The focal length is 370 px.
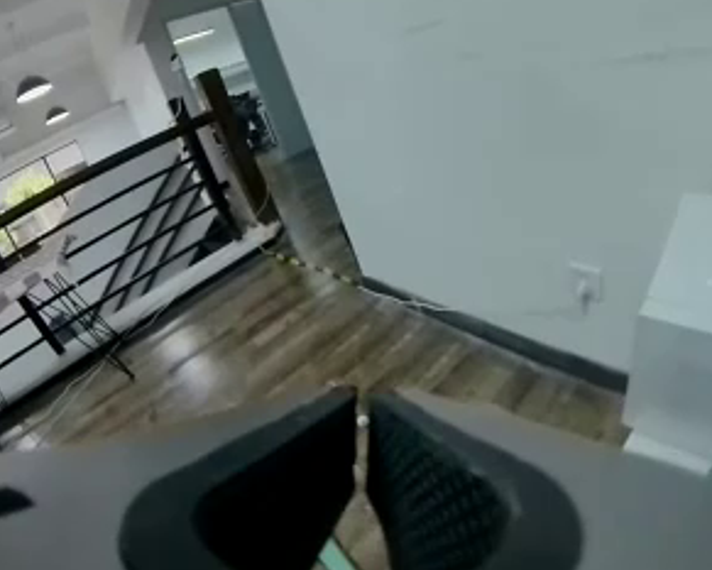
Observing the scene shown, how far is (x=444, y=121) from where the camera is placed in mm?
861

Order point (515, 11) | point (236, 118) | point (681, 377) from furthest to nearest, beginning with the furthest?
point (236, 118)
point (515, 11)
point (681, 377)

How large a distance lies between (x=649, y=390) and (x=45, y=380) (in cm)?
278.3

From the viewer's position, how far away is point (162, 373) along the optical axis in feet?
5.89

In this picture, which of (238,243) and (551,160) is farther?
(238,243)

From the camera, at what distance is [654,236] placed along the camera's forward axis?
2.039 feet

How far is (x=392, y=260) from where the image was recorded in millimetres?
1491

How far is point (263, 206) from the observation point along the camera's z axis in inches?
103.89

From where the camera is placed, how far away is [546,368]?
1.13 meters

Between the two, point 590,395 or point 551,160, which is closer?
point 551,160

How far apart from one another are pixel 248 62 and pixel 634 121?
514.2 cm

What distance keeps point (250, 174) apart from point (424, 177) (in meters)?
1.79

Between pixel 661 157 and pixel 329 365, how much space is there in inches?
50.81

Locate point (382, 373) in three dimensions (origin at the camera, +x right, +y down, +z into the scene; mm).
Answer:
(97, 325, 1373)

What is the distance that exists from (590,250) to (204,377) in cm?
161.6

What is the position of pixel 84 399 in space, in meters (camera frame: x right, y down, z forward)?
(-1.459, 0.682, 1.788)

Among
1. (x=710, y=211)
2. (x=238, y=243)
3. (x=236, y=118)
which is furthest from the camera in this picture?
(x=238, y=243)

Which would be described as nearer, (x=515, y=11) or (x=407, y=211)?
(x=515, y=11)

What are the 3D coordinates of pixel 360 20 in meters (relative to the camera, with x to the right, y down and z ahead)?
(0.009, -0.715, 0.841)

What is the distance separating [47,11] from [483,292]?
22.051ft

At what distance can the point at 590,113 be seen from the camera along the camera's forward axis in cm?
57.6

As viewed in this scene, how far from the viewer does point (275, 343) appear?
67.72 inches

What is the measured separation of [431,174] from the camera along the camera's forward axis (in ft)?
3.35
